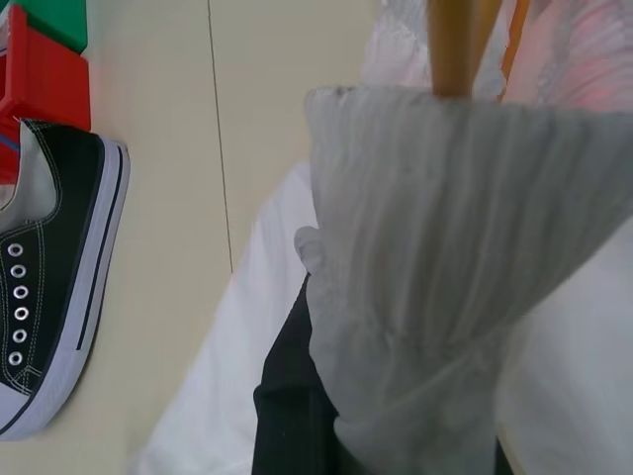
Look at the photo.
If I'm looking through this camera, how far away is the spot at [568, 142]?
65 mm
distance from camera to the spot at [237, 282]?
223 mm
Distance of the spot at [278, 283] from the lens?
204 mm
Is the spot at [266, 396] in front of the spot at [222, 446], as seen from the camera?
Yes
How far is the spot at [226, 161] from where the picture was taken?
257 mm
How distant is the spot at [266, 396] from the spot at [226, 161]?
212 mm
